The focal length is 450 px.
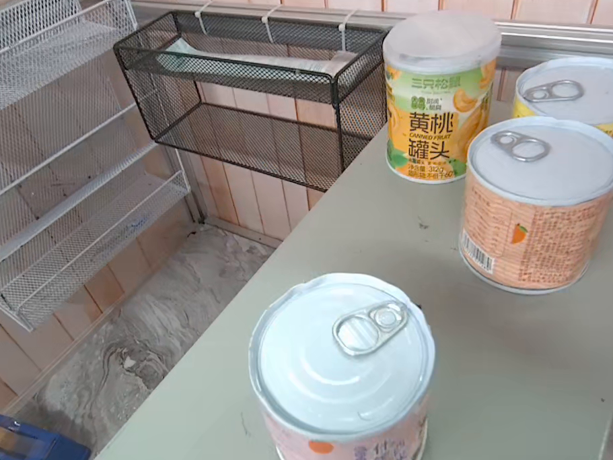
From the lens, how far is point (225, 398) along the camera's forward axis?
23.8 centimetres

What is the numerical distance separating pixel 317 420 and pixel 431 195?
21.3 cm

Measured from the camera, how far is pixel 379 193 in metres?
0.344

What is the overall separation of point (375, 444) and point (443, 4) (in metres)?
0.467

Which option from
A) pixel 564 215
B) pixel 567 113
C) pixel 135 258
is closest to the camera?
pixel 564 215

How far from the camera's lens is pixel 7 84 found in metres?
0.544

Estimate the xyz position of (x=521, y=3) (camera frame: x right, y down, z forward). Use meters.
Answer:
(0.208, -0.205, 0.462)

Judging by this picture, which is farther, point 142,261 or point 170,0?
point 142,261

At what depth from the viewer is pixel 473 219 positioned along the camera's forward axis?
26.0 centimetres

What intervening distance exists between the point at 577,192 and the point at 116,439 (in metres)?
0.262

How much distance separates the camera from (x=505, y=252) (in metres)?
0.251

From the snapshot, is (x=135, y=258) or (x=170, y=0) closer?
(x=170, y=0)

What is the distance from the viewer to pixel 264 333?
7.49 inches

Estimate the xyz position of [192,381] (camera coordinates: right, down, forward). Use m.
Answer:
(-0.065, 0.080, 0.248)

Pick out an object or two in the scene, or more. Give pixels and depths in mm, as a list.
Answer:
- pink can (342,383): 169 mm

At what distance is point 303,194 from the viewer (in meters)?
0.783

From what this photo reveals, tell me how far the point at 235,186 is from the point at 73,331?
38.8 centimetres

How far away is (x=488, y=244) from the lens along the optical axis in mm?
254
